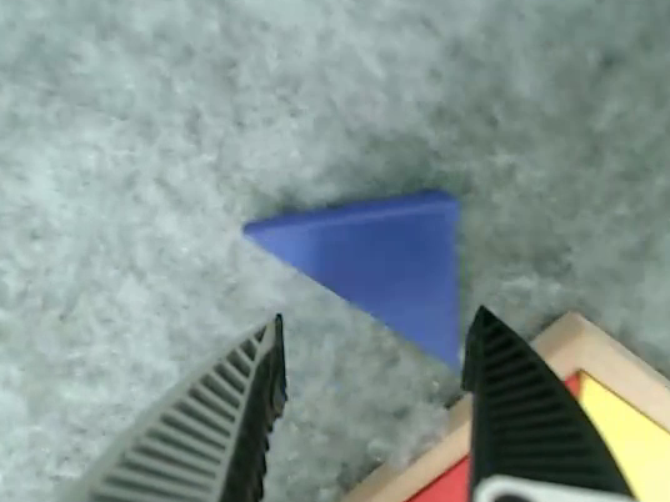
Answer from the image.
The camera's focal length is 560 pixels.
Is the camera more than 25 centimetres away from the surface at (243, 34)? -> No
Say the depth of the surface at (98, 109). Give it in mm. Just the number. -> 132
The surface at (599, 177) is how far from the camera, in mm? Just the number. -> 133
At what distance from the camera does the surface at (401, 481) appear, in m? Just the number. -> 0.176
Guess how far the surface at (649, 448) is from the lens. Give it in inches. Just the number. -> 6.4
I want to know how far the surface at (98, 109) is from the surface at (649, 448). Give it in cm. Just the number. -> 17.5
